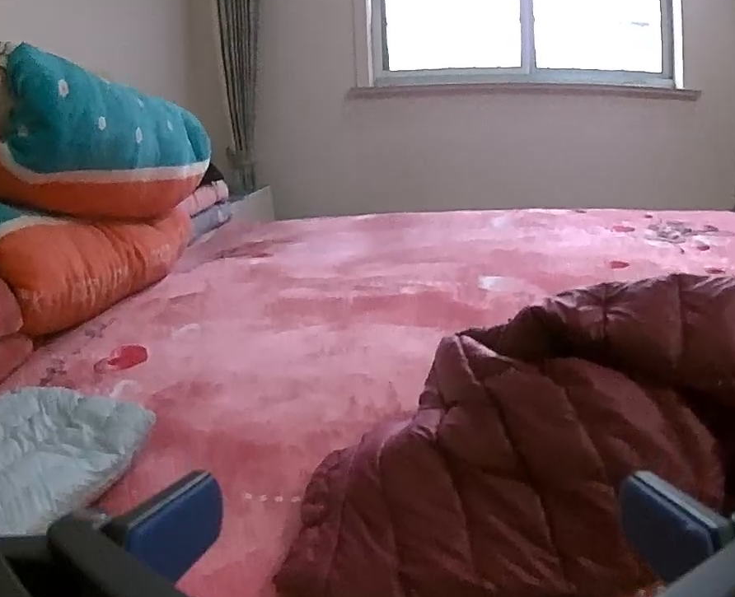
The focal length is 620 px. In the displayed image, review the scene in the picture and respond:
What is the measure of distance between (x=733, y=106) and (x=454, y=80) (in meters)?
1.232

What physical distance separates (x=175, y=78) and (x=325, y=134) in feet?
2.239

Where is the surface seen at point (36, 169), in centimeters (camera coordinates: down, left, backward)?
(-17.3, 43.4, -71.4)

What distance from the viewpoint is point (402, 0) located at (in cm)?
241.7

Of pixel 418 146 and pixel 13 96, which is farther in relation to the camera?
pixel 418 146

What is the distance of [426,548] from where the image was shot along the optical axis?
1.116 ft

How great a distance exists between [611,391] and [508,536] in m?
0.108

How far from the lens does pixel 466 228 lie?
1.374 meters

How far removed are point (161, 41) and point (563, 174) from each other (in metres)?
1.714

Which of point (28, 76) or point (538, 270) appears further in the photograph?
point (538, 270)

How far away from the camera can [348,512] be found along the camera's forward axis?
1.255ft

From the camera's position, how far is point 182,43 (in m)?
2.301

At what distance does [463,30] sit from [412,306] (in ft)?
6.379

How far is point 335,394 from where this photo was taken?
0.631 m

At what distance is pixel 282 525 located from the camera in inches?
17.11

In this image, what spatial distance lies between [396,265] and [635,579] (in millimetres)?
836

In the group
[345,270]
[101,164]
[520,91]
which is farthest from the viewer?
[520,91]

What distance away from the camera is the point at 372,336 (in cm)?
77.9

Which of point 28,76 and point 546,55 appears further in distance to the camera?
point 546,55

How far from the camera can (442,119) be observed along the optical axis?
2490 mm

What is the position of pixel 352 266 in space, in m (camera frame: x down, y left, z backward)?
(-0.058, 0.028, -1.115)

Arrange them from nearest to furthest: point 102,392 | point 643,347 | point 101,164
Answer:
point 643,347, point 102,392, point 101,164

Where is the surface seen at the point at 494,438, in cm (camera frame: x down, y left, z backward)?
(8.6, -7.8, -36.7)
